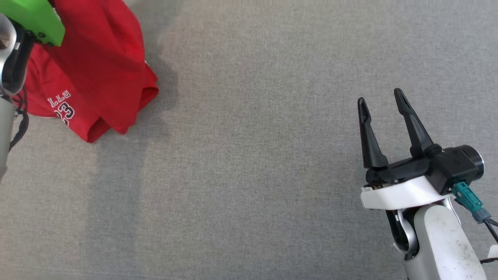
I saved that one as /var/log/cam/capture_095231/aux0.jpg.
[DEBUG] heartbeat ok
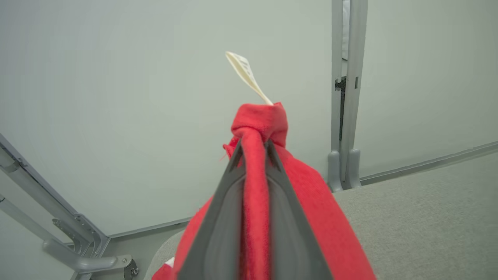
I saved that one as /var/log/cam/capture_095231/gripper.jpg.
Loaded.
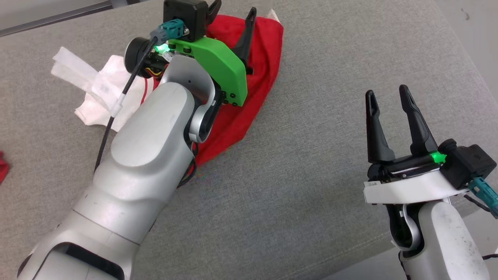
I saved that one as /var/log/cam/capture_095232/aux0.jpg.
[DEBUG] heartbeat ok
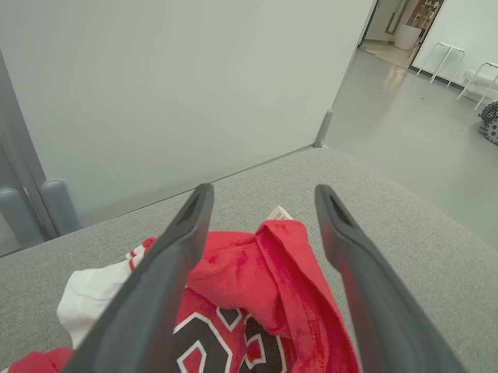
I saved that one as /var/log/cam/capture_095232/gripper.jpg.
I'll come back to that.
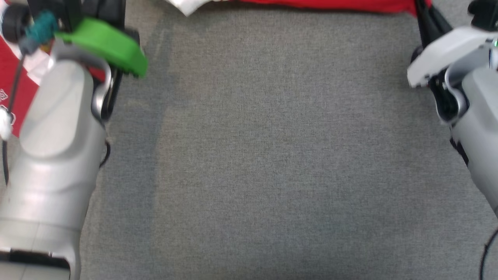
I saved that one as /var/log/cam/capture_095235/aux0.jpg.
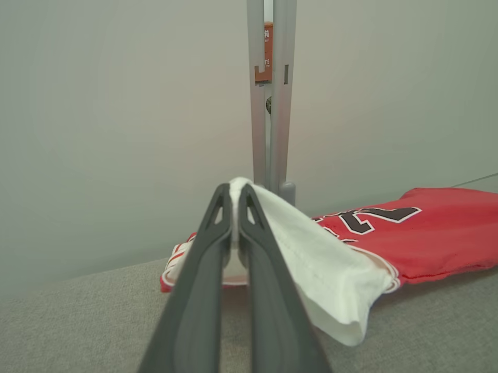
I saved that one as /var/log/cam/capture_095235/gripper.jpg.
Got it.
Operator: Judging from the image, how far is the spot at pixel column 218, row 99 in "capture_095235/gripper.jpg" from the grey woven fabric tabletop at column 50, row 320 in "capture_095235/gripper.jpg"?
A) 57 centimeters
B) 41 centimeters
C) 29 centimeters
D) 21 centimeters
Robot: B
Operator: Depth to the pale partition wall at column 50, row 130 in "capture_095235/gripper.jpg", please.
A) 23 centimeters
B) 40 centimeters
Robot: B
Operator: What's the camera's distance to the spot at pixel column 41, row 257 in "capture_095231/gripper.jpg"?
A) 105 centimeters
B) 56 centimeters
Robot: B
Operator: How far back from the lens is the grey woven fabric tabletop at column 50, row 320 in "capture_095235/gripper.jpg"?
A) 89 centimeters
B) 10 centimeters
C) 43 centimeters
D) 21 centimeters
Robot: D
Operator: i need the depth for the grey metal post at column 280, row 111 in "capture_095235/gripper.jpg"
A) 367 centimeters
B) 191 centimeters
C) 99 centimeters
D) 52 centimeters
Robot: D
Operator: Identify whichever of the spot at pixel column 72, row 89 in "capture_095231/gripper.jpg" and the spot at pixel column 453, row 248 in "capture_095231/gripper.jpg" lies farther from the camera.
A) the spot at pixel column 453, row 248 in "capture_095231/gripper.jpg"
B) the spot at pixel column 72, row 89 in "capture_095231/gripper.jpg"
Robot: B
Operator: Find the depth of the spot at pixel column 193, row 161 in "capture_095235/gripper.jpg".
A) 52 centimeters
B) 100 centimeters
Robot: A
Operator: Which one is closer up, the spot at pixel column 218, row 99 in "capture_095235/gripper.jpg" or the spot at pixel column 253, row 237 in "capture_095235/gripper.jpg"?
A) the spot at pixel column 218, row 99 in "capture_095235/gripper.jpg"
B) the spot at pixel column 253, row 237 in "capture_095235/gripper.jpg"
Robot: B
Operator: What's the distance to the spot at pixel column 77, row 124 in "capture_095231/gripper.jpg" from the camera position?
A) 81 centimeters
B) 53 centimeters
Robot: B
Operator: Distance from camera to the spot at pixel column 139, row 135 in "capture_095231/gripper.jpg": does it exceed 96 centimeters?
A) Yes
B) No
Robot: B
